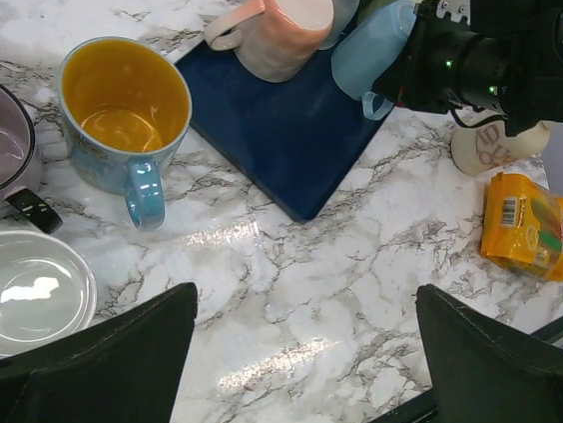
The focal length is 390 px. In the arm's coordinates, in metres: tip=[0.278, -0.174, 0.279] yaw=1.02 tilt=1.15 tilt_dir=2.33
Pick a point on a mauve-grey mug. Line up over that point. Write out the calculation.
Mauve-grey mug: pixel (23, 183)
Spot straight below the gripper: (176, 310)
Offset right in the picture ~ -0.120 m
Offset up in the picture ~ 0.081 m
Picture right, in the arm's axes = (cos(yaw), sin(yaw)) = (cos(1.02), sin(1.02)) = (0.523, 0.852)
Picture up, in the arm's axes = (-sin(yaw), cos(yaw)) = (-0.852, 0.523)
Move = offset right * picture right + offset up * picture up = -0.120 * (0.523, 0.852) + 0.081 * (-0.852, 0.523) = (-0.132, -0.060) m
Target = tip + move = (0.278, -0.174) + (-0.132, -0.060) = (0.146, -0.234) m
Length of the move = sqrt((-0.132)**2 + (-0.060)**2) = 0.145 m
Lined up already (within 0.02 m)? 0.145 >= 0.02, so no
